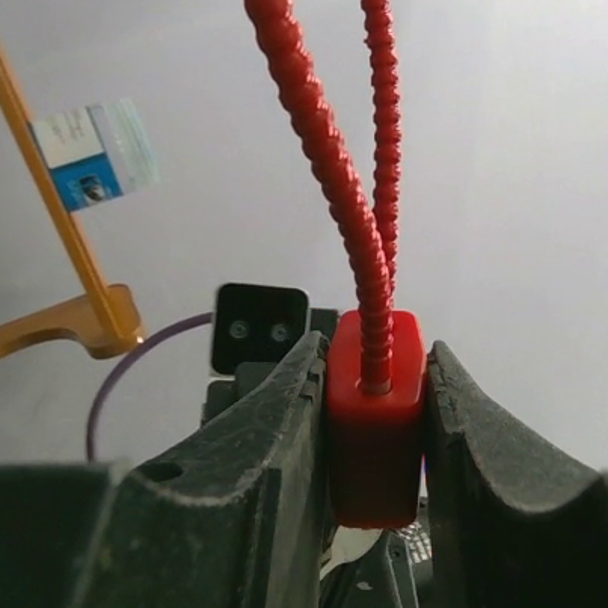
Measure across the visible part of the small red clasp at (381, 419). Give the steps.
Real span ~ 1.6 cm
Endpoints: (328, 419), (421, 419)
Span in the image = 421 - 328 = 93 px
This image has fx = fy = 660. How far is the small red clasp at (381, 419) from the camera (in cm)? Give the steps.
Distance = focal length * real span / span in the image = 660 * 1.6 / 93 = 11.4 cm
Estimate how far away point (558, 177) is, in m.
0.780
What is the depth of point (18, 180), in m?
0.620
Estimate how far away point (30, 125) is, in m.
0.416
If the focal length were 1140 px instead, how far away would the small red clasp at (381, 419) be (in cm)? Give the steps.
Distance = focal length * real span / span in the image = 1140 * 1.6 / 93 = 19.6 cm
